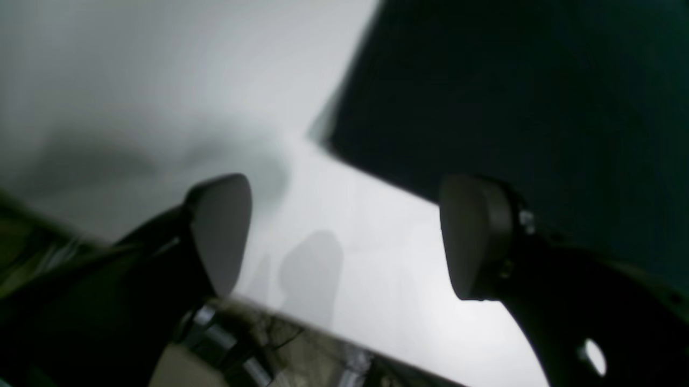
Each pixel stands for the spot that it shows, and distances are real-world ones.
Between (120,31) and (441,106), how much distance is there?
0.203 metres

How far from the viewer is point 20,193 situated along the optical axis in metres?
0.149

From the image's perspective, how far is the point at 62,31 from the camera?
16.0 centimetres

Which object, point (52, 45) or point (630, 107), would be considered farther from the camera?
point (630, 107)

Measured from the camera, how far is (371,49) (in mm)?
198

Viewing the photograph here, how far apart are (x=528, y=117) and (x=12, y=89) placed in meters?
0.323

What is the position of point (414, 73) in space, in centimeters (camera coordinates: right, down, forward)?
(4.4, -8.6, 20.4)

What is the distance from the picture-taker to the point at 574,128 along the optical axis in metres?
0.228

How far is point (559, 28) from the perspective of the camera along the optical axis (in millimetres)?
234

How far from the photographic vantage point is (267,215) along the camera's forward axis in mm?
172

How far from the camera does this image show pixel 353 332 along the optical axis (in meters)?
0.173

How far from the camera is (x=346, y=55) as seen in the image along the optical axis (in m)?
0.194

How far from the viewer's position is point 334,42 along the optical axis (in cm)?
19.2

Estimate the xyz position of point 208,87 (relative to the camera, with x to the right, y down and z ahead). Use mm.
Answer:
(-84, -65, 172)

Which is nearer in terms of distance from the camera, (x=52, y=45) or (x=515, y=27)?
(x=52, y=45)

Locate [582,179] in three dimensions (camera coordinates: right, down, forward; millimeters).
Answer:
(179, -13, 224)

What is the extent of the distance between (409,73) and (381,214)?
100 mm

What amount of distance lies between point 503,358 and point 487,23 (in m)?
0.241

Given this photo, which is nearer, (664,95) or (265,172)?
(265,172)

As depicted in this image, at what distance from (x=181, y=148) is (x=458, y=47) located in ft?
0.655

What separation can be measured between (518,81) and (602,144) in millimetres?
87
